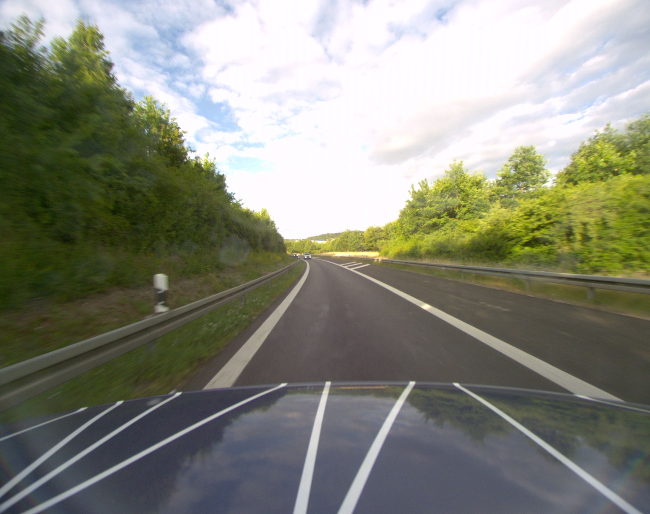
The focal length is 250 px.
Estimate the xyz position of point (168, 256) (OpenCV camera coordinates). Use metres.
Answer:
(-6.59, -0.04, 10.58)

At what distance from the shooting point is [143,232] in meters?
9.79

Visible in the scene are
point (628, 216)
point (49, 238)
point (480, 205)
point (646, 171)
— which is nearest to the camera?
point (49, 238)

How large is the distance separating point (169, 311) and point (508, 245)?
16.8m

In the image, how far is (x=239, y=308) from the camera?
283 inches

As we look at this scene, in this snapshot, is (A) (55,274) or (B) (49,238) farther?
(B) (49,238)

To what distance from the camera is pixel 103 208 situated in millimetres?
7273

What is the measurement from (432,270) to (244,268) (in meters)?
12.8

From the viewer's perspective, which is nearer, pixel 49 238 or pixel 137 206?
pixel 49 238

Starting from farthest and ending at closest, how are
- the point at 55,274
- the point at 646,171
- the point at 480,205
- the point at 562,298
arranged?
the point at 480,205 > the point at 646,171 > the point at 562,298 > the point at 55,274

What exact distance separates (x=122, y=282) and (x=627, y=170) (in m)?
28.6

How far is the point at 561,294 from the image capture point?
7482 mm

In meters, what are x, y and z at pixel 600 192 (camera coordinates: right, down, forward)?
(12.61, -2.93, 11.17)

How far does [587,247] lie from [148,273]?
666 inches

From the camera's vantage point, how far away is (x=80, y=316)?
5357 millimetres

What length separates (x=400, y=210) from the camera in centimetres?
4248

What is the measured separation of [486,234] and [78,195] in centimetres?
2142

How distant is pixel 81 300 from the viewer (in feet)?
18.4

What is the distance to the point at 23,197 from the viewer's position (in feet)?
20.1

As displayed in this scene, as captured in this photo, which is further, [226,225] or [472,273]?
[226,225]

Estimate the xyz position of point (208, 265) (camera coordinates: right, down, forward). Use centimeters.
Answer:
(-565, 42, 1221)

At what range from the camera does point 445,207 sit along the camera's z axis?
27.4 metres

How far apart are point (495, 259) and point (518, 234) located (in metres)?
3.08
